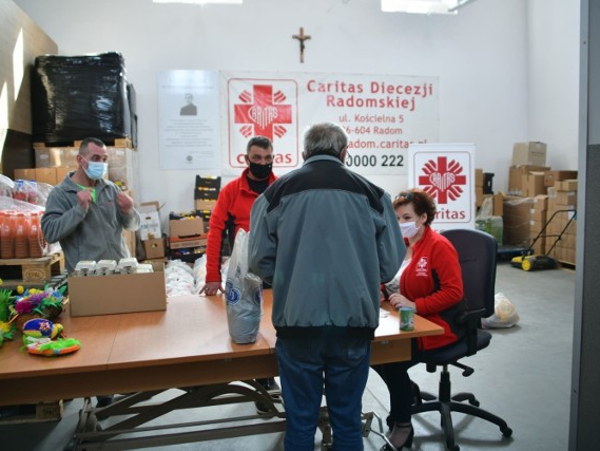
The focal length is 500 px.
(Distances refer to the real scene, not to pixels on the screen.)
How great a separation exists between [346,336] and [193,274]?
13.3 feet

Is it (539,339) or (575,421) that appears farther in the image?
(539,339)

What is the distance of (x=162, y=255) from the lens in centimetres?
613

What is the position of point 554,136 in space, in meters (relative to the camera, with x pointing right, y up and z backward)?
(3.97, 1.38, -7.88)

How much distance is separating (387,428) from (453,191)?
2.97m

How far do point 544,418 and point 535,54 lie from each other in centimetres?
690

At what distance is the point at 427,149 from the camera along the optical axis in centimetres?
517

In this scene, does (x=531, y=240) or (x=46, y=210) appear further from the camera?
(x=531, y=240)

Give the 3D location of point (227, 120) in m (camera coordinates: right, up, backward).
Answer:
(-1.02, 1.47, -7.02)

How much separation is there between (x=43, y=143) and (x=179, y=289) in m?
2.08

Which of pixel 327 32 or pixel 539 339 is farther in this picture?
pixel 327 32

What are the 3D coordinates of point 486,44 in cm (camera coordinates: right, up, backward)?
(296, 286, -798)

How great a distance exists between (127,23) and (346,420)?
6.50m

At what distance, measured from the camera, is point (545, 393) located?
3.21 metres

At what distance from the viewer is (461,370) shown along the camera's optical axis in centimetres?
366

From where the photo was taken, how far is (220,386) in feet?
7.45

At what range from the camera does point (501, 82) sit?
8.13 meters

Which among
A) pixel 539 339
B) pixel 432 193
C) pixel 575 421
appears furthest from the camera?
pixel 432 193

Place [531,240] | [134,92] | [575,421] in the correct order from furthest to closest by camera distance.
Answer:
1. [531,240]
2. [134,92]
3. [575,421]

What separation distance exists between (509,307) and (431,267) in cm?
252

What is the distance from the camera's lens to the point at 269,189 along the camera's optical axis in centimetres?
175

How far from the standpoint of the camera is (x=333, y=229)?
1641 millimetres

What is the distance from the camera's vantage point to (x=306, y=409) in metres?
1.75
